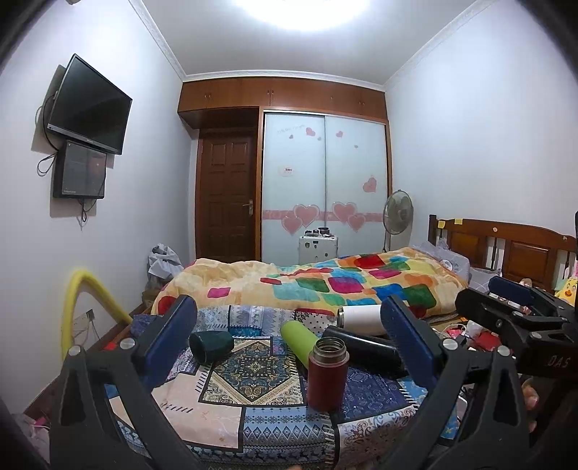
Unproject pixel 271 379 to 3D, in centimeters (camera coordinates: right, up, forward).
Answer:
(-3.7, -28.1, 36.0)

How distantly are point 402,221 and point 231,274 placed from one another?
65.04 inches

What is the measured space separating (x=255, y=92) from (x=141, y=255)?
2.070m

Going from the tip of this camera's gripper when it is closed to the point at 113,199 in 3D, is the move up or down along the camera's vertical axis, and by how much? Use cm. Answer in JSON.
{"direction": "up", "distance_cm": 26.7}

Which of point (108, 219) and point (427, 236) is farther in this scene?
point (427, 236)

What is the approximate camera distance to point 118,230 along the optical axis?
1261 mm

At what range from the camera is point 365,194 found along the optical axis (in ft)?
7.839

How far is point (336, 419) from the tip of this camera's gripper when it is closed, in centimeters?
28.7

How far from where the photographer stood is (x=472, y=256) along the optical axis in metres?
1.164

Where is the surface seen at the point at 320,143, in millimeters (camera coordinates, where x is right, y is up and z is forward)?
(338, 990, 2311)

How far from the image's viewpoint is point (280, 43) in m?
1.579

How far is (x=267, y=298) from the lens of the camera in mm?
775

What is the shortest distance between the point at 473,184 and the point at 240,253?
8.949ft

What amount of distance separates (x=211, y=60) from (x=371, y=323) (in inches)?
106.44

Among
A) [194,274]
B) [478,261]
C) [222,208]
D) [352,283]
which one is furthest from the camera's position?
[222,208]

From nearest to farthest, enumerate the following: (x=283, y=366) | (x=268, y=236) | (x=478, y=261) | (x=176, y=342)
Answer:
1. (x=176, y=342)
2. (x=283, y=366)
3. (x=478, y=261)
4. (x=268, y=236)

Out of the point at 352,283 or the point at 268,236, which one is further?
the point at 268,236

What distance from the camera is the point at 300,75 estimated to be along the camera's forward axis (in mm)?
2151

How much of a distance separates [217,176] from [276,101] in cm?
127.8

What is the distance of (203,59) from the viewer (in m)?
1.740

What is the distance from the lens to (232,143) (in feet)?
9.212

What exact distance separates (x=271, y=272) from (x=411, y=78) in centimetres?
232.0

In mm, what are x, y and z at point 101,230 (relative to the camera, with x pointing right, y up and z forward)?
(-1225, 13, 1055)

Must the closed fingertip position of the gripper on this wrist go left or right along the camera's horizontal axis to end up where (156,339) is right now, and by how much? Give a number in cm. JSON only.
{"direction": "left", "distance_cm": 5.4}

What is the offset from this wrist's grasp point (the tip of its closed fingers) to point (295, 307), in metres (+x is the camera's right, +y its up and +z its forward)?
(0.019, -0.230, 0.625)

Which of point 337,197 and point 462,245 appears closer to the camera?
point 462,245

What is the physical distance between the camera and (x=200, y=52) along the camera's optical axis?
159.2 centimetres
